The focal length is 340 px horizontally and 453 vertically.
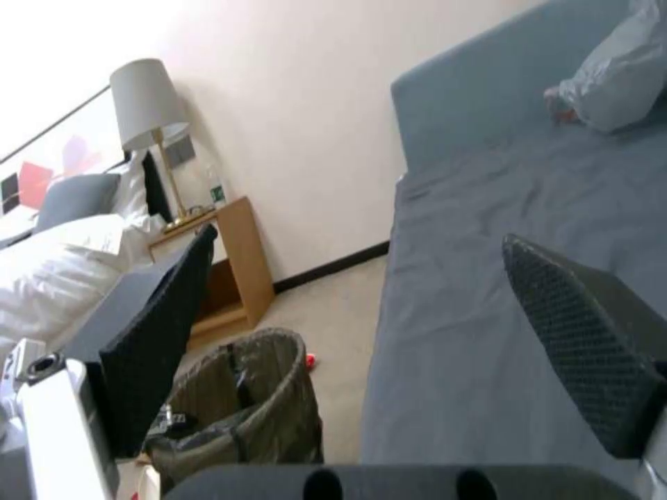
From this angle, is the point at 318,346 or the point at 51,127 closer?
the point at 318,346

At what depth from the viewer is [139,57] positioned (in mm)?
1624

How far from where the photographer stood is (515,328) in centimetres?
30.0

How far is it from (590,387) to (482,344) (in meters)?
0.229

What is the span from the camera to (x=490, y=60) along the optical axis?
48.66 inches

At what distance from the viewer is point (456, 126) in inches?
51.55

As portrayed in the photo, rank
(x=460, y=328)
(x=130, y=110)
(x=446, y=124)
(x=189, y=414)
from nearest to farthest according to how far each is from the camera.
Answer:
(x=460, y=328)
(x=189, y=414)
(x=446, y=124)
(x=130, y=110)

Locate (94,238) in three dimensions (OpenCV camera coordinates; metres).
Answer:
(-0.907, -0.029, 1.260)

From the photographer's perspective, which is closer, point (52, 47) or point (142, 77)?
point (142, 77)

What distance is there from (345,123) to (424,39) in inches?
16.60

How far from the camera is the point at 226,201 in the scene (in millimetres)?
1650

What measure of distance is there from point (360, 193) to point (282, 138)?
1.379ft

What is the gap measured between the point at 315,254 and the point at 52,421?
1.669 meters

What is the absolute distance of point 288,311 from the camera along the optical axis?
4.996ft

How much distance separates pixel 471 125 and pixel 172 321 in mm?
1380

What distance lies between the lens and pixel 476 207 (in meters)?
0.615

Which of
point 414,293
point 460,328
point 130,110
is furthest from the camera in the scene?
point 130,110

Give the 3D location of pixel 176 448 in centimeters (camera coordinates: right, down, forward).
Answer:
(-20.6, 19.7, 43.5)

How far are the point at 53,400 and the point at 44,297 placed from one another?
4.515ft

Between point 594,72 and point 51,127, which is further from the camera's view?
point 51,127

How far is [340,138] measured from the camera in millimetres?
1563

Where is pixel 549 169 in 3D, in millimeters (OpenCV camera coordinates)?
(414, -115, 639)

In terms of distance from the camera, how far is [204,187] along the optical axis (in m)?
1.734
